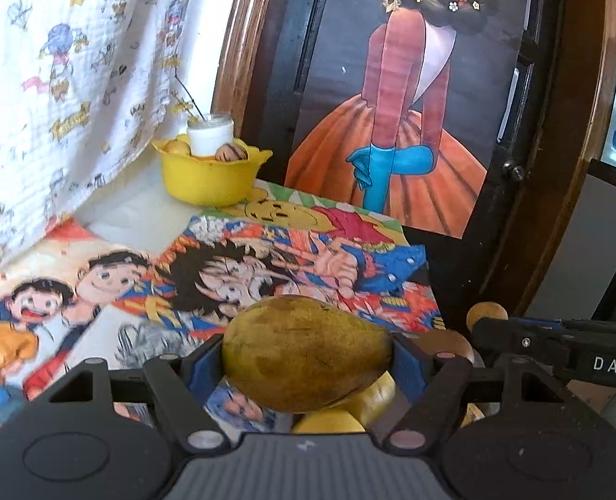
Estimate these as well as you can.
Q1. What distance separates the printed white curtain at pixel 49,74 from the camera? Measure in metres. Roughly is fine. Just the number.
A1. 0.23

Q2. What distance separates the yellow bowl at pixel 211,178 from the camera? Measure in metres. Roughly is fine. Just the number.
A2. 0.53

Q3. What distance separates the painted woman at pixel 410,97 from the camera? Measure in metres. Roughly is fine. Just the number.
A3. 0.86

